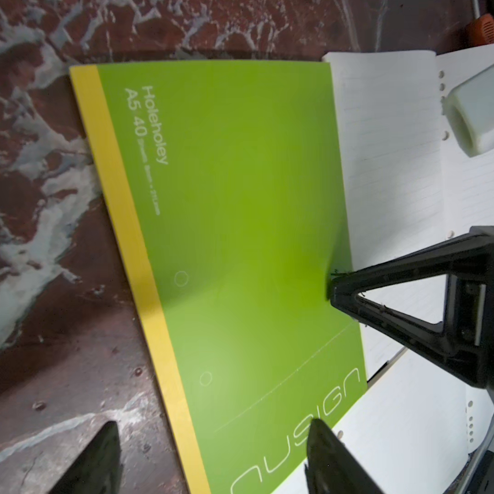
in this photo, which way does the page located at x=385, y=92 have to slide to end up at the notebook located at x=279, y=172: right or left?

left

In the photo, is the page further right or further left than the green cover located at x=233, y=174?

right

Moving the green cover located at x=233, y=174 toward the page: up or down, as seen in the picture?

up

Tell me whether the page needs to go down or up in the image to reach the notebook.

down

